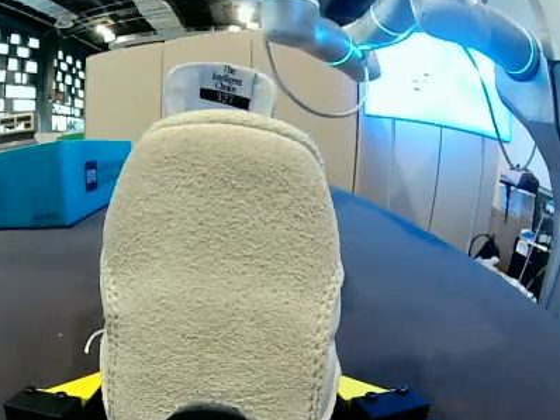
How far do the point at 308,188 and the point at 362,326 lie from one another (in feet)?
0.543

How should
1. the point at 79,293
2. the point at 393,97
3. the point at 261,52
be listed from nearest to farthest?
1. the point at 79,293
2. the point at 393,97
3. the point at 261,52

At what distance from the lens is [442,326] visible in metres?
0.212

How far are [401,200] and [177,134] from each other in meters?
2.504

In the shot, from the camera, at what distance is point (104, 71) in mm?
2242

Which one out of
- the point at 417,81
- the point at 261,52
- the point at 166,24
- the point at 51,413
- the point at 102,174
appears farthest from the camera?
the point at 166,24

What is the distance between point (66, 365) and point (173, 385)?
0.393 ft

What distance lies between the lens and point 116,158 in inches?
23.18

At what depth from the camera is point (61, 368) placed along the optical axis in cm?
11.7

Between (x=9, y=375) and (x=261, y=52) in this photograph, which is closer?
(x=9, y=375)

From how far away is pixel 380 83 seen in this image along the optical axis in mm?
1898

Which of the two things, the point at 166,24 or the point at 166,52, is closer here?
the point at 166,52

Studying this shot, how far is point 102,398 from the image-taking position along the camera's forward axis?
0.242 feet

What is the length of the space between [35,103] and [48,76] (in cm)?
72.6

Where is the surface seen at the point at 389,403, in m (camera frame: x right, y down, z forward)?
(0.038, 0.057, 0.074)

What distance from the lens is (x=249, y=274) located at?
7.1 centimetres

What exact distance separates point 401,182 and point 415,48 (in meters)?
1.080

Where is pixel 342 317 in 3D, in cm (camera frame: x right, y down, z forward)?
(5.1, 8.0, 21.6)

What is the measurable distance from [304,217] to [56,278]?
268mm

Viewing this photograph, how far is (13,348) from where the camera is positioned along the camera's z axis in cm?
11.7

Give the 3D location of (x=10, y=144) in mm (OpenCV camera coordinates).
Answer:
(-2993, -949, 2339)

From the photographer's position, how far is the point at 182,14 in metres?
5.233
